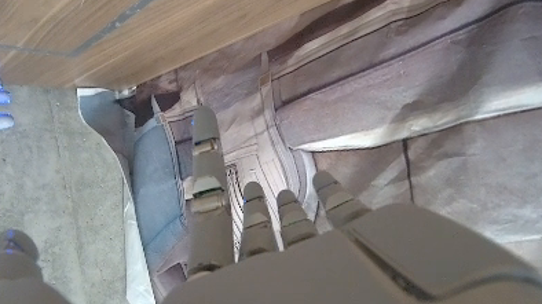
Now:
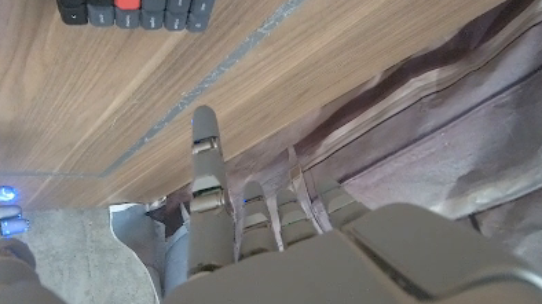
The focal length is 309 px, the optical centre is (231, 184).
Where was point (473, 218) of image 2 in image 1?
[405, 142]
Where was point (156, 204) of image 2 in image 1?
[126, 92]
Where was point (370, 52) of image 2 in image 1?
out of view
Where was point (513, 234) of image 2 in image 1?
[430, 159]
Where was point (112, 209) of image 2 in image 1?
[80, 92]
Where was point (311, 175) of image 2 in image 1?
[279, 84]
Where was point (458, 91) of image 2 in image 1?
[424, 21]
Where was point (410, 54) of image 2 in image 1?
out of view
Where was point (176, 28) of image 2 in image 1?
out of view
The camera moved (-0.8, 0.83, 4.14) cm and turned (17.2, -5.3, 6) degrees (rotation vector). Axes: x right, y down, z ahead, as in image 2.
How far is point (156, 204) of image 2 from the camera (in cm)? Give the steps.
Same point in image 1: (126, 92)
Lens distortion: small, but non-square pixels can throw off triangulation
Depth: about 91.0 cm
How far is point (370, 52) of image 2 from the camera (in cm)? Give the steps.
Same point in image 1: out of view, so can't triangulate
Depth: about 41.8 cm
